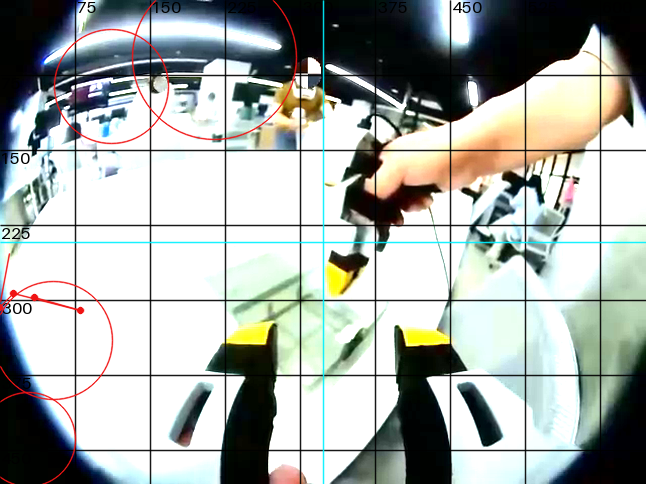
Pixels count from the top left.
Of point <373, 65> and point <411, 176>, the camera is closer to point <411, 176>.
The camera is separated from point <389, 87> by 390.5 centimetres.
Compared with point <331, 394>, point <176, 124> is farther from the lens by 65.9 centimetres.
